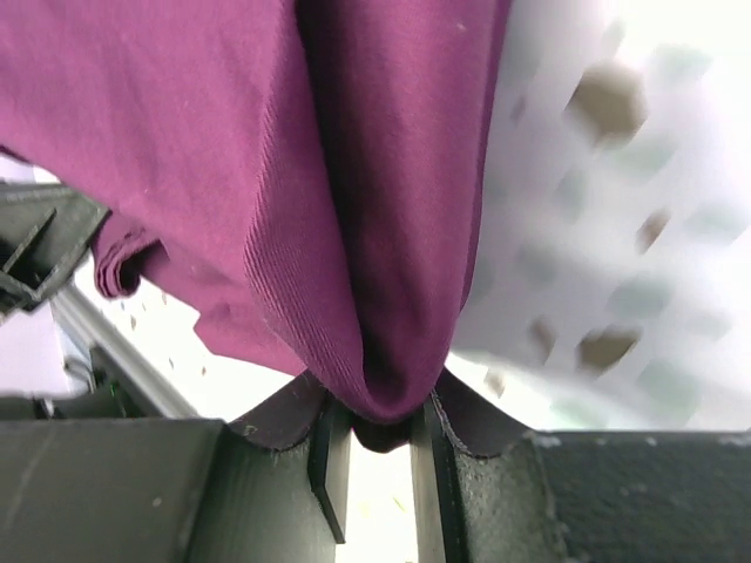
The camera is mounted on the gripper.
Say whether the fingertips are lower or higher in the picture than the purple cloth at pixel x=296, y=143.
lower
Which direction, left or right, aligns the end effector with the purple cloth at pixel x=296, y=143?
left
